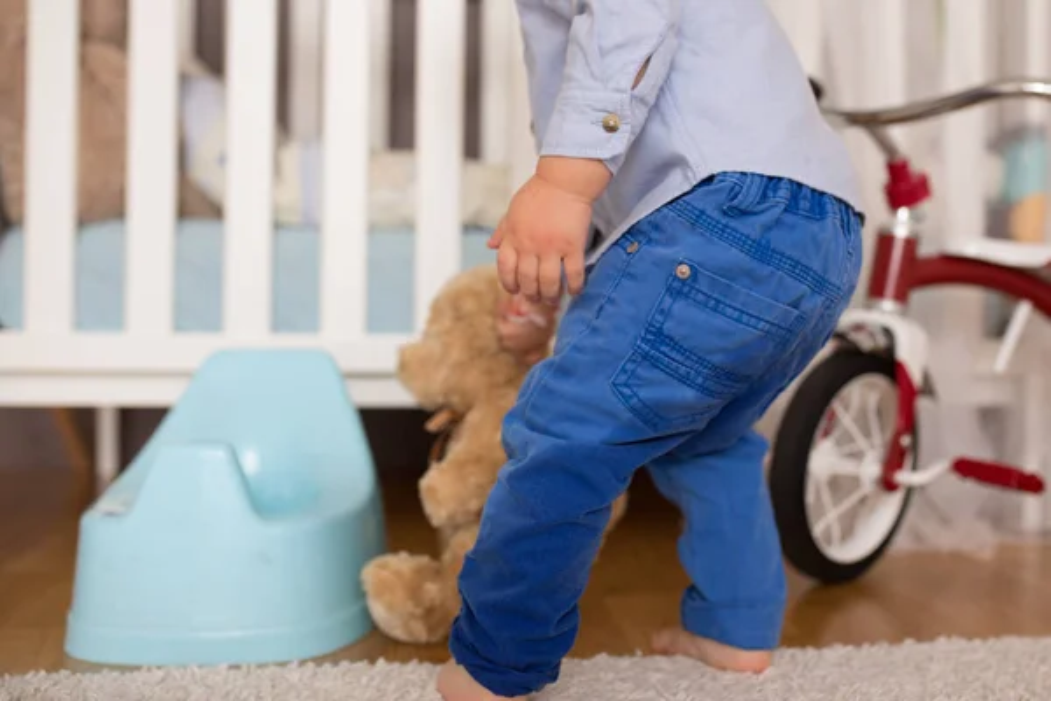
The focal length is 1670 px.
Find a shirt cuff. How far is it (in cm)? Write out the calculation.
Position in the image: (589, 127)
Opposite edges: (542, 141), (629, 116)
Size in the image = sqrt((629 - 542)^2 + (141 - 116)^2) = 91 px
Physical size ≈ 6.0 cm
Depth = focal length * physical size / size in the image = 1670 * 6.0 / 91 = 110.1 cm
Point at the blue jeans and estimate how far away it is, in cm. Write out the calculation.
Position in the image: (661, 416)
Opposite edges: (503, 693), (797, 184)
Size in the image = sqrt((797 - 503)^2 + (693 - 184)^2) = 588 px
Physical size ≈ 40.7 cm
Depth = focal length * physical size / size in the image = 1670 * 40.7 / 588 = 115.6 cm
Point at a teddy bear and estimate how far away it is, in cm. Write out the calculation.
Position in the image: (459, 451)
Opposite edges: (417, 640), (487, 265)
Size in the image = sqrt((487 - 417)^2 + (640 - 265)^2) = 381 px
Physical size ≈ 32.4 cm
Depth = focal length * physical size / size in the image = 1670 * 32.4 / 381 = 142.0 cm
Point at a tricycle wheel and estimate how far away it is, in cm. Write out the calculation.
Position in the image: (838, 468)
Opposite edges: (827, 582), (850, 351)
Size in the image = sqrt((850 - 827)^2 + (582 - 351)^2) = 232 px
Physical size ≈ 22.7 cm
Depth = focal length * physical size / size in the image = 1670 * 22.7 / 232 = 163.4 cm
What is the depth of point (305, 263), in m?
1.718
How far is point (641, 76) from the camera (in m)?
1.111
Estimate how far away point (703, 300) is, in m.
1.138
